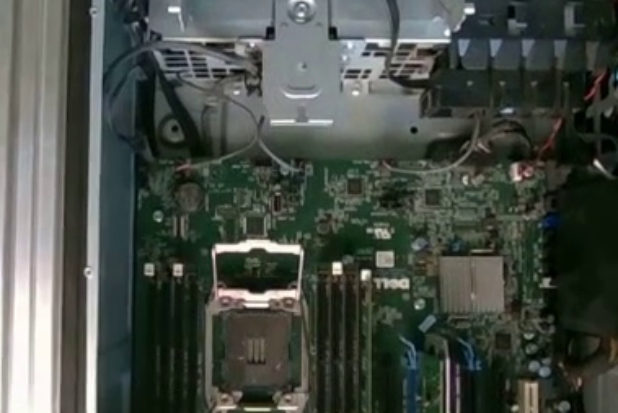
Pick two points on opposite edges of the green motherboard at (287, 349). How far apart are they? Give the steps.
Physical size ≈ 30.5 cm
Edge pixels: (134, 346), (548, 355)
Size in the image = √((548 - 134)² + (355 - 346)²) = 414 px
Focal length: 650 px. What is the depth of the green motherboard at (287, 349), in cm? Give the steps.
Distance = focal length · physical size / size in the image = 650 · 30.5 / 414 = 47.9 cm
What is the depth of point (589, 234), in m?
0.414
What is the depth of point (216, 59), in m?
0.454
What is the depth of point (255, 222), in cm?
48.3
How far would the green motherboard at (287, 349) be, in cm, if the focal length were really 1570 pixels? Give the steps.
Distance = focal length · physical size / size in the image = 1570 · 30.5 / 414 = 115.7 cm
